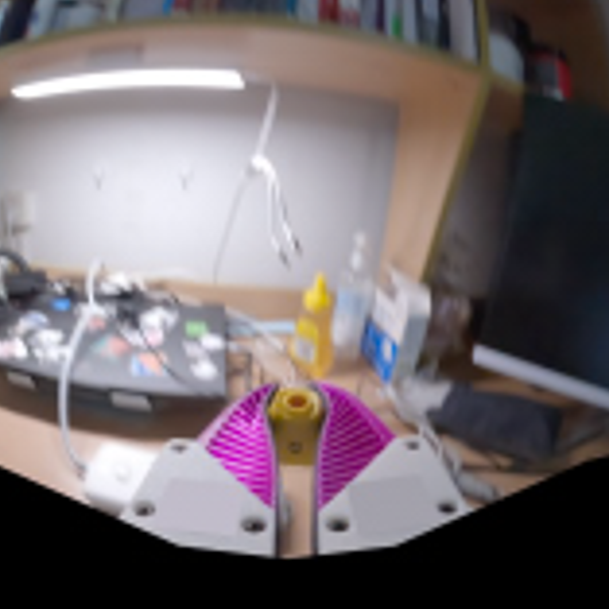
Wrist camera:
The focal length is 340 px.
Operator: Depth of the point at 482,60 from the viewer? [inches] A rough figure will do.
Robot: Approximately 11 in.
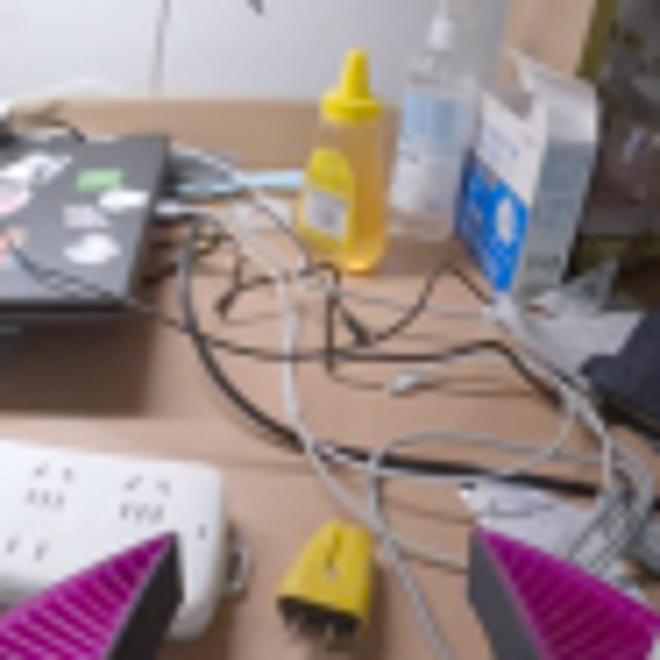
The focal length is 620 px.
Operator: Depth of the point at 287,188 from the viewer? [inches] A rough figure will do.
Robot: Approximately 21 in.
